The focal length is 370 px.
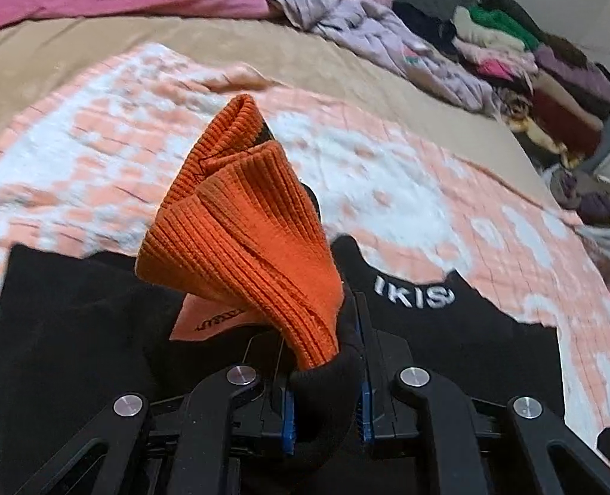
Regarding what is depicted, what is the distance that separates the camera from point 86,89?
1.110 ft

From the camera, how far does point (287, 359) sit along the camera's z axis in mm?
87

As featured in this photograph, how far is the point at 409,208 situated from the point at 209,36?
47.3 cm

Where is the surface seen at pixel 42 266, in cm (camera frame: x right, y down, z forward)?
(-16.4, 1.5, 18.6)

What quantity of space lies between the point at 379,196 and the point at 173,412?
36.3cm

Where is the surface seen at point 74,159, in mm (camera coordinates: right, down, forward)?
(-207, -74, 275)

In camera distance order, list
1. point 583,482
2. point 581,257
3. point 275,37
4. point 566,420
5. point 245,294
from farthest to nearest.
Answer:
point 275,37
point 581,257
point 566,420
point 245,294
point 583,482

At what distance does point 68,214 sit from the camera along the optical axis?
0.226 metres

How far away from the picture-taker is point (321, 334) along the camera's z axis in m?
0.085

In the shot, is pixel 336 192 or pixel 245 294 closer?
pixel 245 294

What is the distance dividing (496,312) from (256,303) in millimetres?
343

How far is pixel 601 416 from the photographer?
0.308 metres

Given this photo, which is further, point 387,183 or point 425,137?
point 425,137

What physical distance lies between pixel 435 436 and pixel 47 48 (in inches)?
23.58

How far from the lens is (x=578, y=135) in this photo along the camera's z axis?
1.422m

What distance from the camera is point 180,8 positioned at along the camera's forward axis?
57.9cm

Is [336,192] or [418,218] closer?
[336,192]

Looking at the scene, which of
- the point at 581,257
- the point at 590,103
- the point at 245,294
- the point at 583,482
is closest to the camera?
the point at 583,482

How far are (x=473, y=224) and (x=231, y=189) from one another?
0.464m

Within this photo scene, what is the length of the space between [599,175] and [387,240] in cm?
174.5

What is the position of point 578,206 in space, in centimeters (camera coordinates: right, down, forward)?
(119.1, -15.8, 127.5)

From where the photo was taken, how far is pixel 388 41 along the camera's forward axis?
82.2 cm

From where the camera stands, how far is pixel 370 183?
41.9 cm
